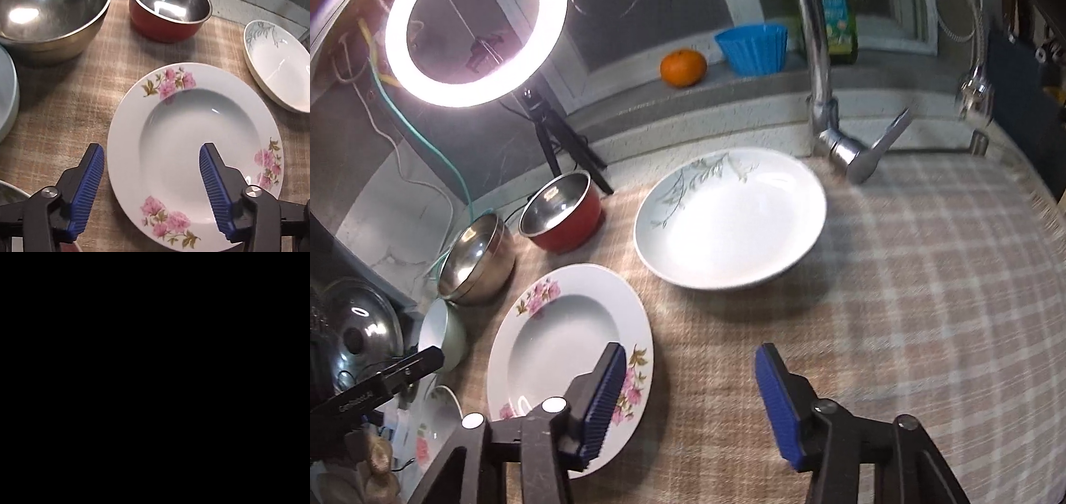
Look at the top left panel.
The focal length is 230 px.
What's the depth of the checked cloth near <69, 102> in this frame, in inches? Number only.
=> 8.8
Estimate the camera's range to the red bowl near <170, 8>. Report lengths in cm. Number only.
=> 29.3
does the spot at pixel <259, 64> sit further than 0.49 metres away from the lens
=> no
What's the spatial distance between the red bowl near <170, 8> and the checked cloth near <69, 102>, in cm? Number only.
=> 19.5
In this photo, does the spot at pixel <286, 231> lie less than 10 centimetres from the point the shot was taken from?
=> yes
